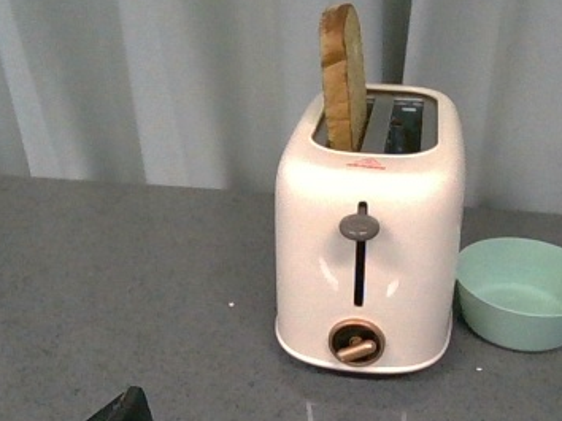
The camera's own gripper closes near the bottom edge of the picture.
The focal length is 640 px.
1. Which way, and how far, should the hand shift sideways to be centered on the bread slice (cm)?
left: 0.6
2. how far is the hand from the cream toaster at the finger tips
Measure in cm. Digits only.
27.8
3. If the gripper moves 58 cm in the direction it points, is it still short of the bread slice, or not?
No
